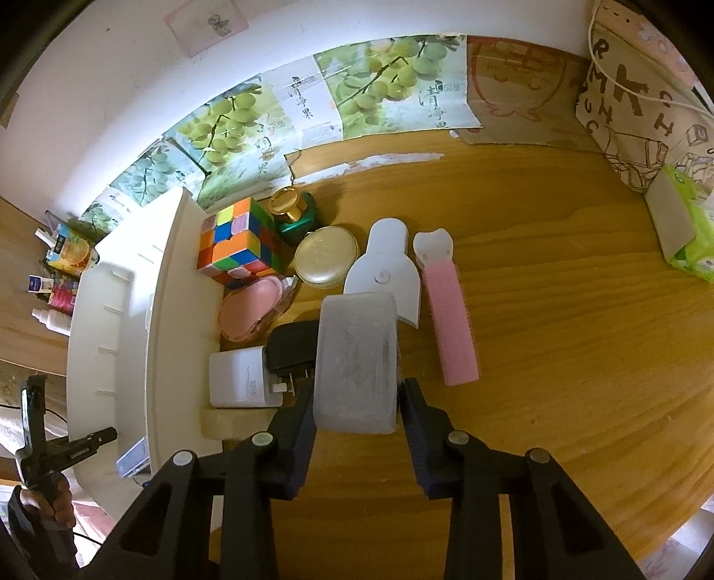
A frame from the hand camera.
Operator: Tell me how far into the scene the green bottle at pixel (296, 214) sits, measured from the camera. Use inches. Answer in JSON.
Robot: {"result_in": 8.4}
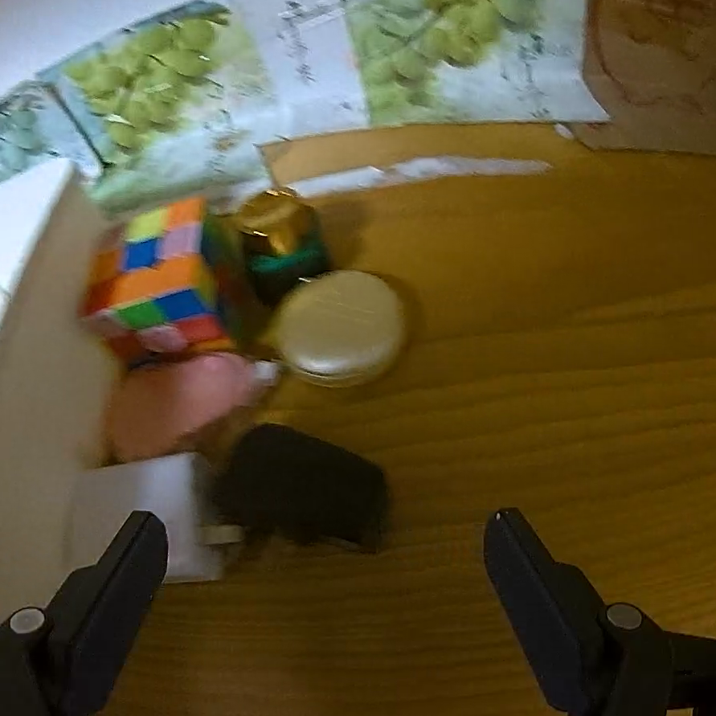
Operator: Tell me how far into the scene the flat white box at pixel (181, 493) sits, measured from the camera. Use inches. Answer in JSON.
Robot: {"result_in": 6.7}
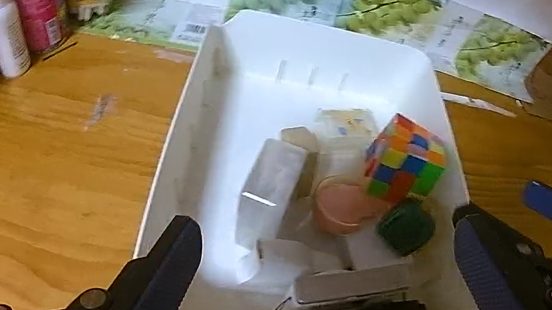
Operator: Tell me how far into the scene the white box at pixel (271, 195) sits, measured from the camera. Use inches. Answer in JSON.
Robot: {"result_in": 9.7}
